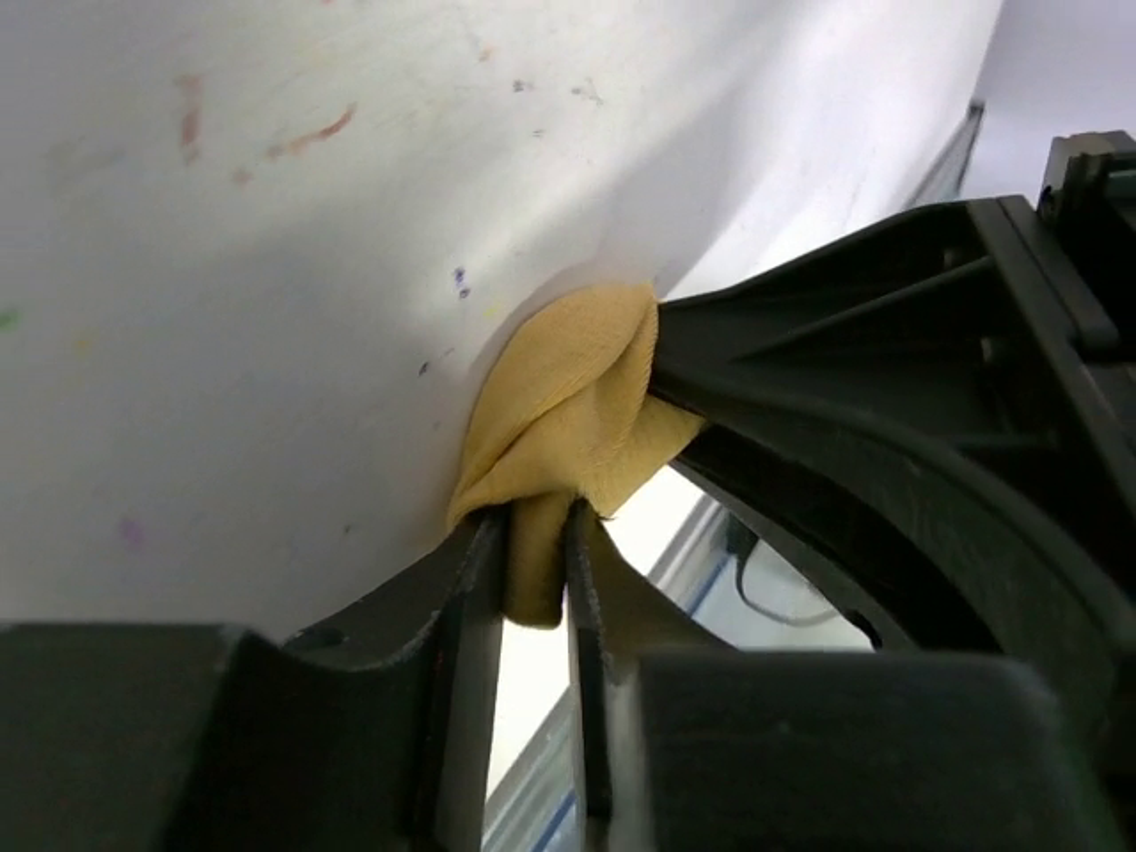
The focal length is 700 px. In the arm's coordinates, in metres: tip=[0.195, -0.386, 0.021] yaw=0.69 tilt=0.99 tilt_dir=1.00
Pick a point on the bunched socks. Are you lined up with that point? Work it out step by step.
Bunched socks: at (560, 409)
Where the gripper would land if it went straight down: (491, 489)
Offset right in the picture ~ 0.002 m
Offset up in the picture ~ 0.027 m
Picture right, in the arm's axes = (cos(yaw), sin(yaw)) = (cos(0.69), sin(0.69)) = (0.771, 0.637)
Picture up, in the arm's axes = (-sin(yaw), cos(yaw)) = (-0.637, 0.771)
Move = offset right * picture right + offset up * picture up = 0.002 * (0.771, 0.637) + 0.027 * (-0.637, 0.771) = (-0.016, 0.022) m
New position = tip + move = (0.195, -0.386) + (-0.016, 0.022) = (0.179, -0.364) m
Length of the move = sqrt((-0.016)**2 + 0.022**2) = 0.027 m
Lined up (within 0.02 m)? 0.027 >= 0.02, so no
